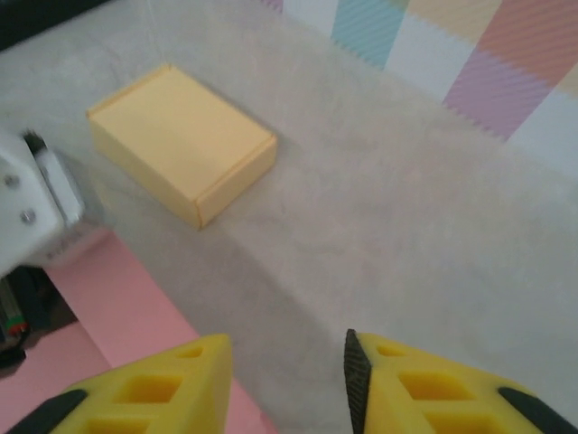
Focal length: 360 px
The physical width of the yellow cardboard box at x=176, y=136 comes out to 0.157 meters.
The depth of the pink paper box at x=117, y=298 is 0.180 meters.
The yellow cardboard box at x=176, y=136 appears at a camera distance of 0.326 meters.
